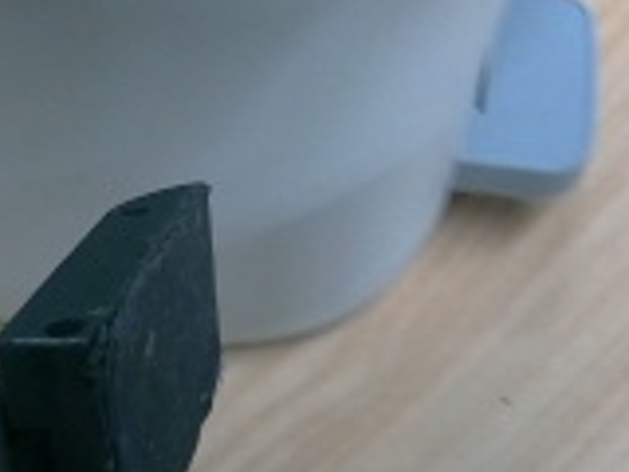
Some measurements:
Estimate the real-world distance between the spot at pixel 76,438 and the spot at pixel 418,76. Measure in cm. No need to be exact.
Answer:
10 centimetres
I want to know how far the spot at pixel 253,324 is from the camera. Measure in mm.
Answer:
189 millimetres
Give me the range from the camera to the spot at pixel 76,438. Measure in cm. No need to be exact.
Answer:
7 centimetres
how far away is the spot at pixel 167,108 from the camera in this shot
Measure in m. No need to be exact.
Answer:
0.14 metres
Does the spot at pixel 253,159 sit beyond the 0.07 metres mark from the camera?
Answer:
Yep
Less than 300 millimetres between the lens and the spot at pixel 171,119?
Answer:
Yep
